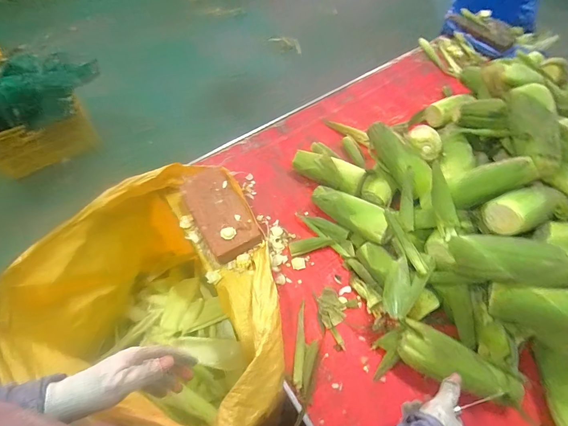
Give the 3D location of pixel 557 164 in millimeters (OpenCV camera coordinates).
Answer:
(499, -88, 585)

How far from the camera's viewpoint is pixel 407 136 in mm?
806

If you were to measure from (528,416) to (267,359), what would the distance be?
17.42 inches

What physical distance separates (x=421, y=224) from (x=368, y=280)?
15.7 centimetres

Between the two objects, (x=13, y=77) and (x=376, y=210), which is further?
(x=13, y=77)

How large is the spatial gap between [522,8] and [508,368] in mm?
1484

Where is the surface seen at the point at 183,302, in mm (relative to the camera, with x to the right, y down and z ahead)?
(-273, 244, 871)

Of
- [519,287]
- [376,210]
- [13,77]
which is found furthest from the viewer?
[13,77]

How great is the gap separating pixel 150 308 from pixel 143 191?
0.33 m

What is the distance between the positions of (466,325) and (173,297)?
0.71 meters

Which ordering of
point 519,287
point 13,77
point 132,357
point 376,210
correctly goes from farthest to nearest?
1. point 13,77
2. point 376,210
3. point 519,287
4. point 132,357

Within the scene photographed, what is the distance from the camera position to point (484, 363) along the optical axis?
0.54 metres

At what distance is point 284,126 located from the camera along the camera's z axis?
932mm

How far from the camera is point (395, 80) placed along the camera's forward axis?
3.393 ft

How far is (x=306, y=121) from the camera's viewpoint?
3.066ft

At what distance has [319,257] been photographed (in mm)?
717

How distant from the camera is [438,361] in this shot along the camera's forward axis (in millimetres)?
537

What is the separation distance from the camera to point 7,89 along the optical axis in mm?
1716

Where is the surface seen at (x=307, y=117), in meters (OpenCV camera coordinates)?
(0.069, -0.282, 0.937)

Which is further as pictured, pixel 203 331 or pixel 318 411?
pixel 203 331

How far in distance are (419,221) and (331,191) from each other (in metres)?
0.20

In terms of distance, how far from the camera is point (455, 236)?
1.860 ft
